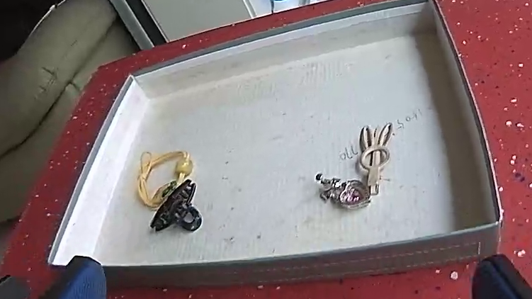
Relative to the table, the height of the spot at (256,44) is 1.1 inches.
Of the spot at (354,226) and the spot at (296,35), the spot at (354,226) is lower.
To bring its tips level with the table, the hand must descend 4.1 inches.
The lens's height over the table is 8.5 inches.
